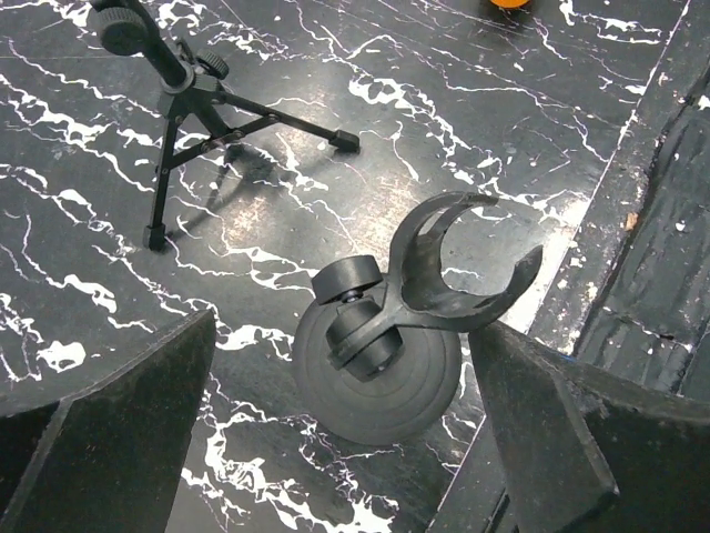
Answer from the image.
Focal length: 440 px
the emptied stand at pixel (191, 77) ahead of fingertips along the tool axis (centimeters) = 17.6
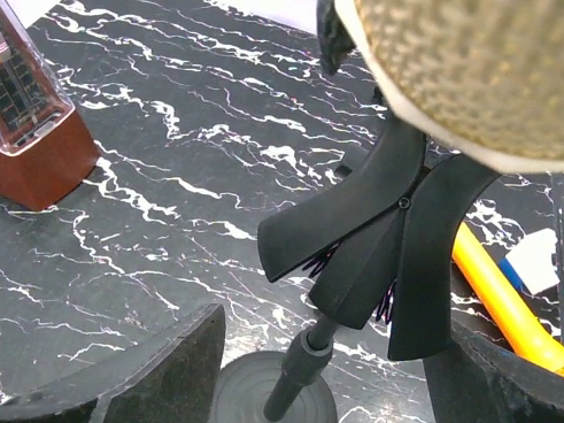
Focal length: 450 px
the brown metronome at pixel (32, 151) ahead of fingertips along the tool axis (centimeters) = 23.8
